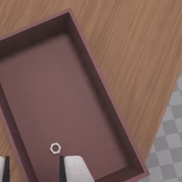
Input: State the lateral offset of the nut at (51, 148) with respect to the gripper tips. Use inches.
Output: It's 0.6 inches right.
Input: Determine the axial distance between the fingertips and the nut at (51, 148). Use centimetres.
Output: Looks like 16.9 centimetres.
